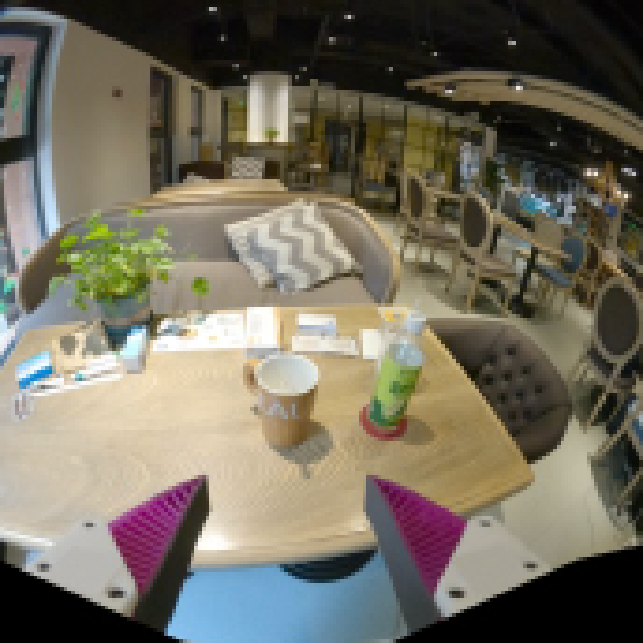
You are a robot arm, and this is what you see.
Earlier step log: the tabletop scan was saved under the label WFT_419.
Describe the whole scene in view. A two-fingered gripper with magenta ridged pads faces a wooden table holding a brown mug, a bottle with a green label, a potted plant and various papers and small items. Behind the table is a grey sofa with a zigzag-patterned cushion. More tables and chairs fill the room beyond, under a dark ceiling with small lights.
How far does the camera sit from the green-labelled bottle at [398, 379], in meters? About 0.47 meters
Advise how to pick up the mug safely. Keep it upright and grip it gently around the body or by its handle, in case there is liquid inside.
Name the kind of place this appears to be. A café or restaurant seating area
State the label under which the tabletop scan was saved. The tabletop scan was saved under the label WFT_419.
